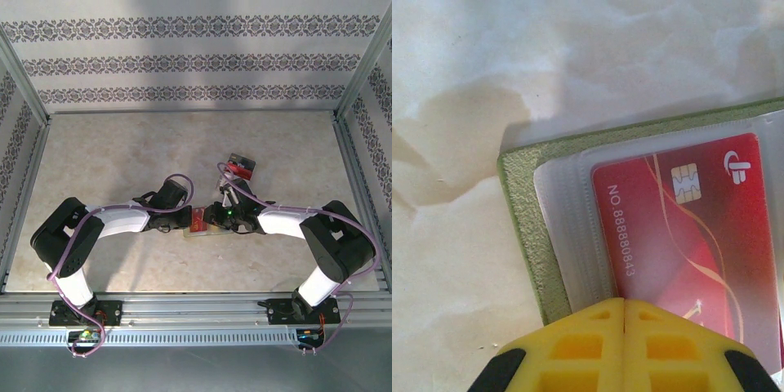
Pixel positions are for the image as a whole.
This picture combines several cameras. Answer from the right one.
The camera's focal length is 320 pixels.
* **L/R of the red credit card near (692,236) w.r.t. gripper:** Right
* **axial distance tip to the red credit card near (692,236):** 13 millimetres
